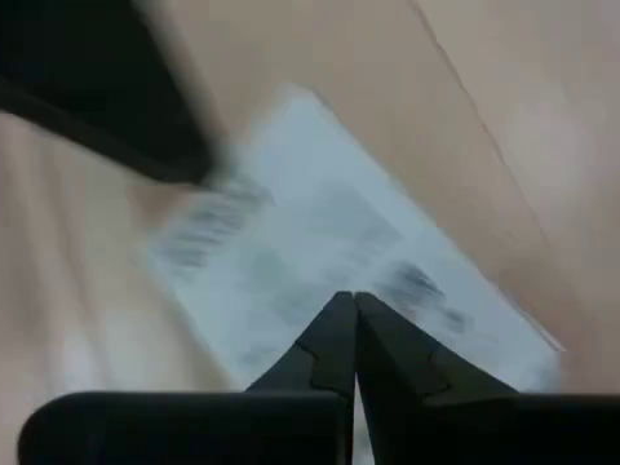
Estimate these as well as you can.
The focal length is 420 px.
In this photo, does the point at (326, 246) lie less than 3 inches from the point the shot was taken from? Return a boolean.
False
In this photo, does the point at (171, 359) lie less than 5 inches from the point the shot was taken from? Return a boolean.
False
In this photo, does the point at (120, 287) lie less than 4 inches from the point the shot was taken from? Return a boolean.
False
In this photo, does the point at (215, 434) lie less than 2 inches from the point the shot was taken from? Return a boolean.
True
